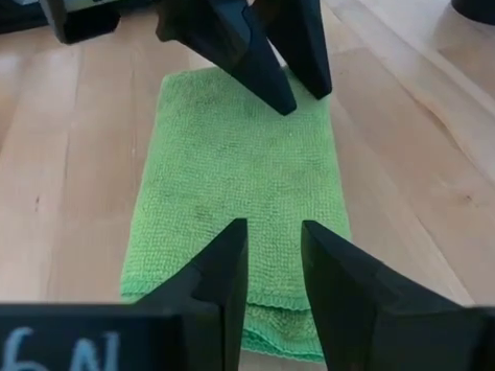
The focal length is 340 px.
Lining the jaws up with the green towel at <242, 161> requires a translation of 0.5 inches to the left and 0.2 inches up.
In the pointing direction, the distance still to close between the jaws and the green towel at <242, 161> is 2.7 inches.
